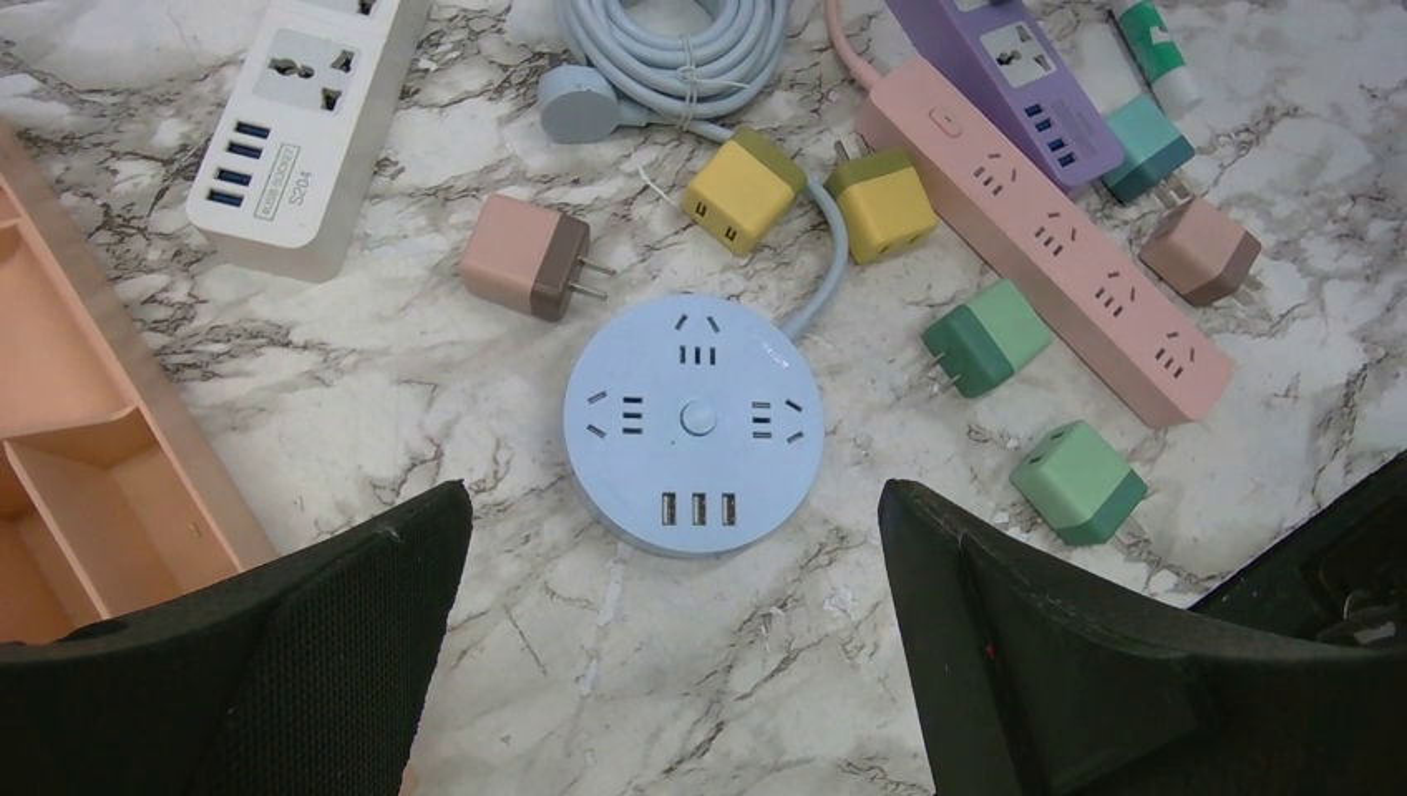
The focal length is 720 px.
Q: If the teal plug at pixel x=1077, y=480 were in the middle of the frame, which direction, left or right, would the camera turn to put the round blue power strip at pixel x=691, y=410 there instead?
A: left
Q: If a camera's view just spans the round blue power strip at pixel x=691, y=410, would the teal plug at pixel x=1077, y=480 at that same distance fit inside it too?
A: yes
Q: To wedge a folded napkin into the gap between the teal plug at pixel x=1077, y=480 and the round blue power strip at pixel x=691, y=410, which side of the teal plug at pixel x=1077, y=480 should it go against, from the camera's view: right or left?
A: left
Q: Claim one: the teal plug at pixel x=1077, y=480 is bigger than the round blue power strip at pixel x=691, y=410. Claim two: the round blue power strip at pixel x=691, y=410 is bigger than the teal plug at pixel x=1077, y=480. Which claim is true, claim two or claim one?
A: claim two
